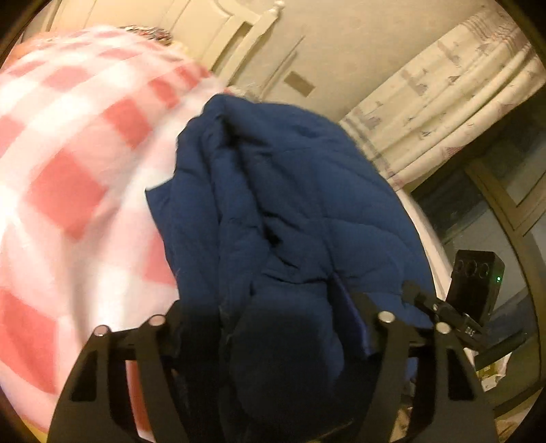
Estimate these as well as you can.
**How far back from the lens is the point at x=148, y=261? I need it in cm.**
14.0 cm

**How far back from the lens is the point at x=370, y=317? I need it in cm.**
7.4 cm

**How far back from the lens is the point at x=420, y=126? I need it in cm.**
68.5 cm

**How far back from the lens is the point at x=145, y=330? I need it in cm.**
6.4 cm

